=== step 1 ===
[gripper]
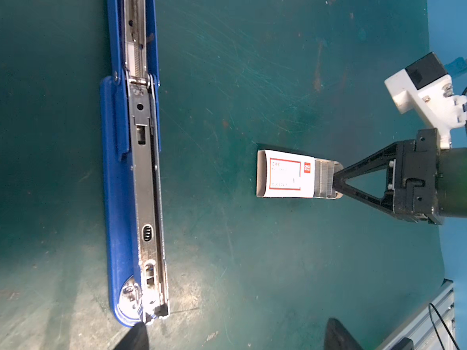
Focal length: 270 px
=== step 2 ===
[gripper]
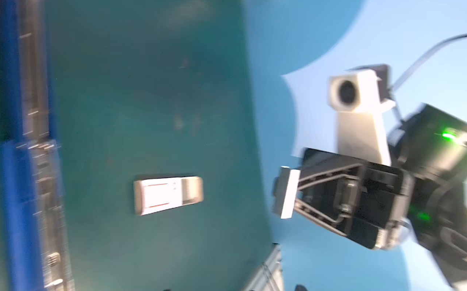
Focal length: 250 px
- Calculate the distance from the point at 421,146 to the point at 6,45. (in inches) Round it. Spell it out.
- Fifteen inches
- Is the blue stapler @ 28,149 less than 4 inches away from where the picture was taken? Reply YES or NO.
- NO
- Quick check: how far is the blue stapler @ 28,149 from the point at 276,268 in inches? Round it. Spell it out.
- Twenty-six inches
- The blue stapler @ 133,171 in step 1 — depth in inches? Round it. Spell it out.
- Six inches
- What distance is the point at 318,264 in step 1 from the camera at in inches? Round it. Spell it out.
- Eleven inches
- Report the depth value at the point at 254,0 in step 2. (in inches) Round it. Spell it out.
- Twenty-seven inches
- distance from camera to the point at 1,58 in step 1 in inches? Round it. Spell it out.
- Six inches
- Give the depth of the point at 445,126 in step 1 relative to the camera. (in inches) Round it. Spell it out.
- Ten inches
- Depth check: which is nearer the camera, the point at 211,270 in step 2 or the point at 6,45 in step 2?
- The point at 6,45 in step 2
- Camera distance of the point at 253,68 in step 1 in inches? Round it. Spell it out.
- Nine inches
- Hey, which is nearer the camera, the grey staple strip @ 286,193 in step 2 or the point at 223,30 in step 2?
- The grey staple strip @ 286,193 in step 2
